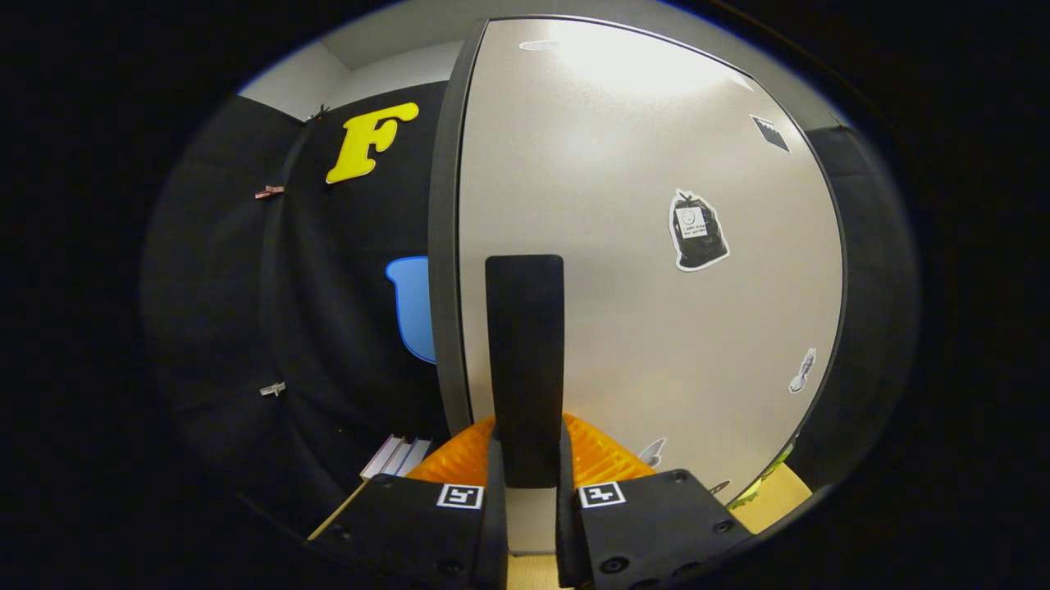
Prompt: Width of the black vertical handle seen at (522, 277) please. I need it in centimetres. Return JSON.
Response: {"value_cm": 2.8}

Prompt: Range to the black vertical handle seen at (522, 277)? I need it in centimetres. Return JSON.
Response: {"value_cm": 9.7}

